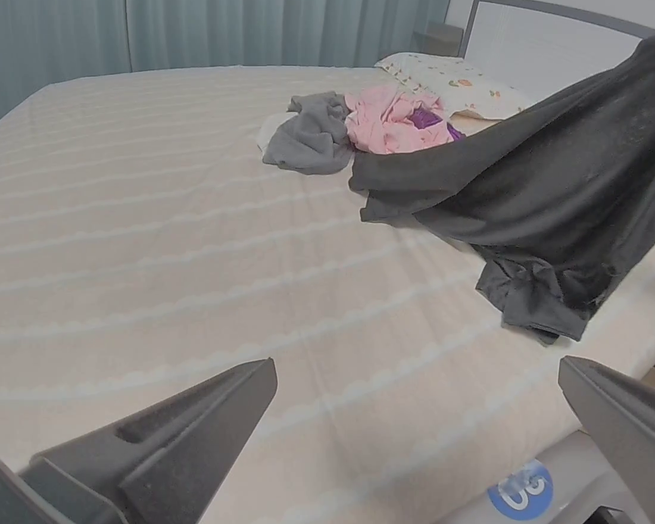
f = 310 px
Comparing point x=262, y=16 and point x=546, y=468, the more distant object is point x=262, y=16.
The depth of point x=192, y=376 is 28.9 cm.
Given point x=170, y=112 and point x=259, y=147, the farther one from the lens is point x=170, y=112.
Out of point x=301, y=40 and point x=256, y=134, closest to the camera is point x=256, y=134.
The distance separating point x=301, y=40 and point x=192, y=376 is roughly 162.1 cm.
